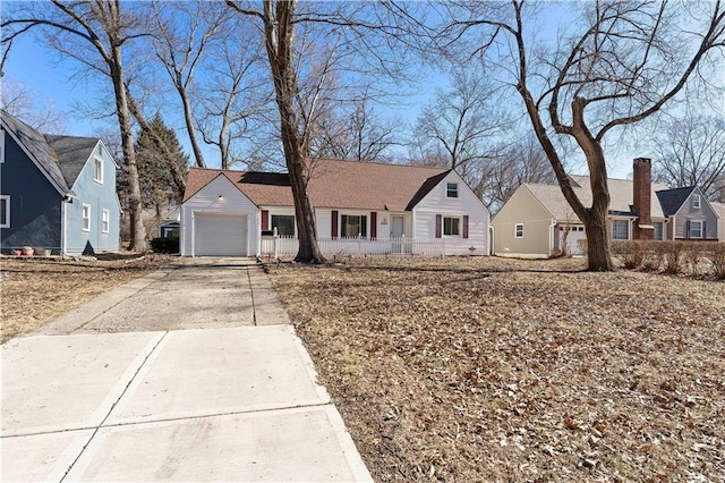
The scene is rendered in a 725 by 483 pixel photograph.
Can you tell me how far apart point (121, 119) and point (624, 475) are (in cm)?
2492

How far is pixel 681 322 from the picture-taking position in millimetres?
5957

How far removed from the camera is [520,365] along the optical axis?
416 centimetres

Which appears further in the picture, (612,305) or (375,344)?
(612,305)

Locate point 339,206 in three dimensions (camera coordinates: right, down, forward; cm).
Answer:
(-121, -181, 2023)

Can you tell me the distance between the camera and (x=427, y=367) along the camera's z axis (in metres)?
4.09

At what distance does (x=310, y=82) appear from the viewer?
13438 mm

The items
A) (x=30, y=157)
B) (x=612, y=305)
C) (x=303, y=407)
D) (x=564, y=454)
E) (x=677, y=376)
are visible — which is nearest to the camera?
(x=564, y=454)

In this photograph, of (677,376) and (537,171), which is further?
(537,171)

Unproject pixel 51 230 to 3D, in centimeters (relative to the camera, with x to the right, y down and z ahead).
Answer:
(-1275, -44, 1588)

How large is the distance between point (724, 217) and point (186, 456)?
1822 inches

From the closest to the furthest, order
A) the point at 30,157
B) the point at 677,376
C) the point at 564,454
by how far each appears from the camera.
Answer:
the point at 564,454
the point at 677,376
the point at 30,157

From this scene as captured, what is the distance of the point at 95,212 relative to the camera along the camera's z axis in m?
19.6

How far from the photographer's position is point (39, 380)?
359cm

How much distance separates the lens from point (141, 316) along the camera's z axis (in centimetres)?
597

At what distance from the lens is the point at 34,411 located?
10.0 ft

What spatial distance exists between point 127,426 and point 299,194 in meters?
11.3

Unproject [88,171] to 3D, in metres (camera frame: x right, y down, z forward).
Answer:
(-13.17, -3.35, 18.64)

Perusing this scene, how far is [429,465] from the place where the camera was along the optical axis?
2.50 metres

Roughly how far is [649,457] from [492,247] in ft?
85.2

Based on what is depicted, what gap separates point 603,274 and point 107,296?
41.3 feet

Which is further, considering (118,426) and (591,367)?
(591,367)

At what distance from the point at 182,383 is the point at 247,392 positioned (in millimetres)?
661
